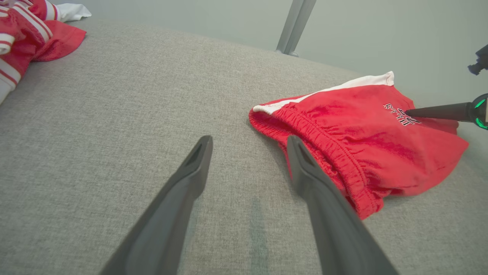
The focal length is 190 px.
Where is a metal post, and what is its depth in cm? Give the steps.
Location: (295, 26)
Edge pixels: (285, 22), (304, 28)
Size in the image = sqrt((304 - 285)^2 + (28 - 22)^2) = 20 px
True size ≈ 6.8 cm
Depth = focal length * true size / size in the image = 190 * 6.8 / 20 = 64.6 cm
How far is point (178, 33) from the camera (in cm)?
31.1
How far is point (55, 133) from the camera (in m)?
0.150
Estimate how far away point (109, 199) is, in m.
0.130
